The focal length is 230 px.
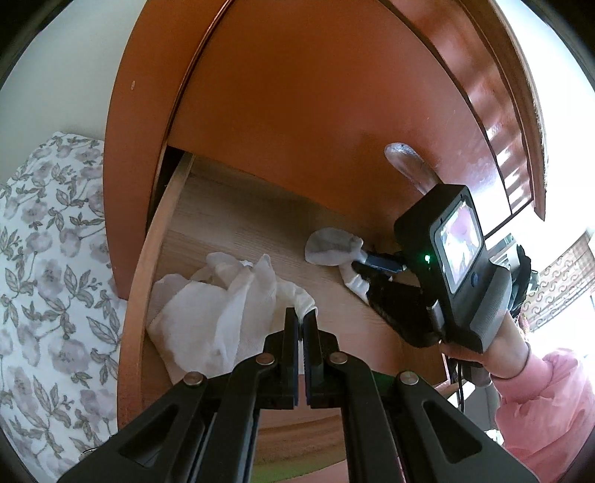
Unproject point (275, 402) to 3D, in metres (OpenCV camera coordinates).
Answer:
(-0.007, 0.049, 0.065)

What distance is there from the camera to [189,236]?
20.5 centimetres

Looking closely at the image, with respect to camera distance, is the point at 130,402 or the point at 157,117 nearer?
the point at 130,402

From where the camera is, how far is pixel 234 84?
0.311ft

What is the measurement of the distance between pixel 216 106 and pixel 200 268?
14.0 centimetres

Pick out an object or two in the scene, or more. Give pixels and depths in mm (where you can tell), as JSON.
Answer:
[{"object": "floral bedcover", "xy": [45, 241]}, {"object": "metal handle", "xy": [405, 160], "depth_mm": 146}, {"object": "pink sleeve", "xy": [539, 401]}, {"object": "white sock", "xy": [330, 246]}, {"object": "open drawer", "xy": [231, 223], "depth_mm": 243}]

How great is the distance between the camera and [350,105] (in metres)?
0.112

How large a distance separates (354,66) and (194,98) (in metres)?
0.091

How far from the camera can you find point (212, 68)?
0.277 ft

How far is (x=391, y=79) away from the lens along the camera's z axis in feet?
0.315

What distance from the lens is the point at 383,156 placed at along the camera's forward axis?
14.4 centimetres

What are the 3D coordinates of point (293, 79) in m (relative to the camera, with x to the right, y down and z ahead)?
(-0.002, -0.095, 0.097)

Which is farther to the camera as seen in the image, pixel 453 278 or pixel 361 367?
pixel 453 278

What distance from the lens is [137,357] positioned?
0.265 ft

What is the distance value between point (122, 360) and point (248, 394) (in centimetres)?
7.0

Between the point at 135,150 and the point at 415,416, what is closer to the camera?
the point at 415,416

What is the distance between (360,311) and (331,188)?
18.1cm

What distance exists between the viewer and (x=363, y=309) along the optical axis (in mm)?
289
